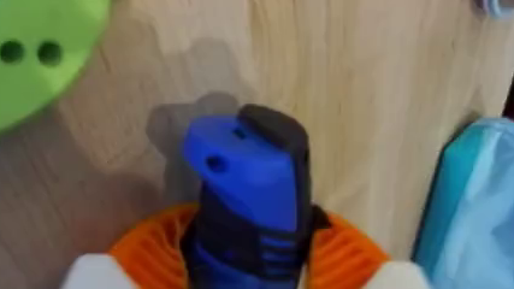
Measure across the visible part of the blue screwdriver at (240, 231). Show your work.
True size ~ 4.7 cm
Edges: (187, 233), (311, 230)
Apparent size = sqrt((311 - 187)**2 + (233 - 230)**2) = 124 px
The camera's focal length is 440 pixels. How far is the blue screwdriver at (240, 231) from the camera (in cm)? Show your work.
Depth = focal length * true size / apparent size = 440 * 4.7 / 124 = 16.7 cm
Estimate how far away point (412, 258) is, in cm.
44.9
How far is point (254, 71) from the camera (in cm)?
18.2
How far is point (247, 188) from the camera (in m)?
0.153
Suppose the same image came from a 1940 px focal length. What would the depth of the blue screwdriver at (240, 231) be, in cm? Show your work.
Depth = focal length * true size / apparent size = 1940 * 4.7 / 124 = 73.5 cm
